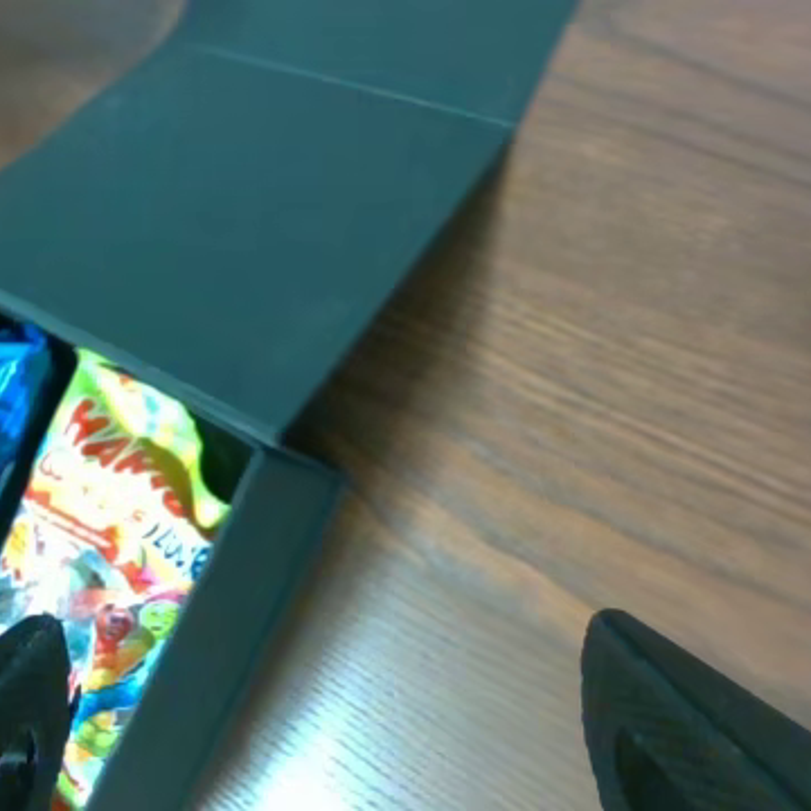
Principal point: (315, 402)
### With x forward, y left, z up as the camera axes, give the position of the lid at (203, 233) relative to the gripper's fingertips in mm.
(201, 45, 103)

